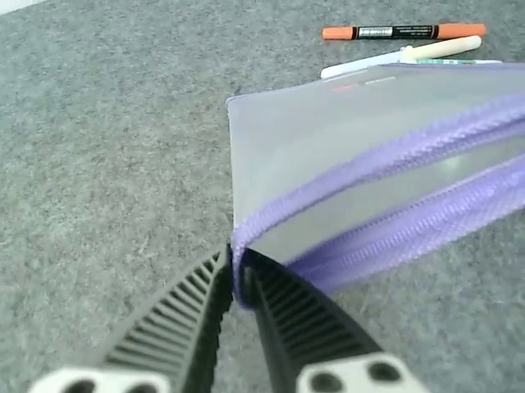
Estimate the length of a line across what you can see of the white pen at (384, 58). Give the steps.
Real size ≈ 14.1 cm
Endpoints: (321, 70), (481, 41)
Apparent size = √((481 - 321)² + (70 - 41)²) = 163 px
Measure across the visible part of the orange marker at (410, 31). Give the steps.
Real size ≈ 14.3 cm
Endpoints: (322, 35), (485, 29)
Apparent size = √((485 - 322)² + (35 - 29)²) = 163 px
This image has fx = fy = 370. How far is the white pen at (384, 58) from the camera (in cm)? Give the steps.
Distance = focal length × real size / apparent size = 370 × 14.1 / 163 = 32.0 cm
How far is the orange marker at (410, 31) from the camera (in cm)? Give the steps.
Distance = focal length × real size / apparent size = 370 × 14.3 / 163 = 32.5 cm
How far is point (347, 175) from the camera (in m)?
0.10
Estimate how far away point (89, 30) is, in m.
0.35
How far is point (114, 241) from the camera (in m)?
0.27
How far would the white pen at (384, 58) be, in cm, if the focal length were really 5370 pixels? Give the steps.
Distance = focal length × real size / apparent size = 5370 × 14.1 / 163 = 464.5 cm
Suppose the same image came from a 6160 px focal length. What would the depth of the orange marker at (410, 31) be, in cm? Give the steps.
Distance = focal length × real size / apparent size = 6160 × 14.3 / 163 = 540.4 cm
